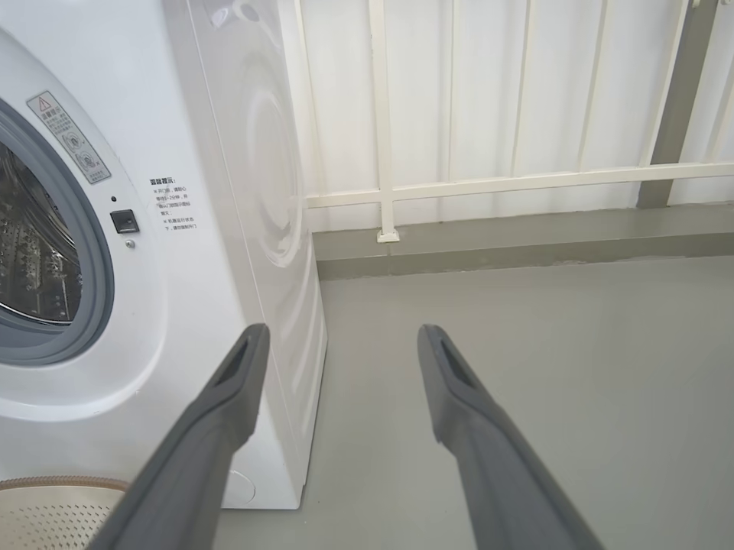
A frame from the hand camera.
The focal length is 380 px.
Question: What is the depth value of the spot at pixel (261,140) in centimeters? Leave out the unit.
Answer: 45.1

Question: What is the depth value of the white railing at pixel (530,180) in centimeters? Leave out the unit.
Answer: 113.9

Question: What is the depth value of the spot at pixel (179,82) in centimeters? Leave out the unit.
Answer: 26.5

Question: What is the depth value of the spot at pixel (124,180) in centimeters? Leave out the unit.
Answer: 31.4

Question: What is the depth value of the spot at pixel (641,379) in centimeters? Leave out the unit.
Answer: 73.6

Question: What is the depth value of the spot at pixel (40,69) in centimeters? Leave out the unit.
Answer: 26.6

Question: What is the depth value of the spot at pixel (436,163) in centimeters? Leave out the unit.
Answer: 118.3

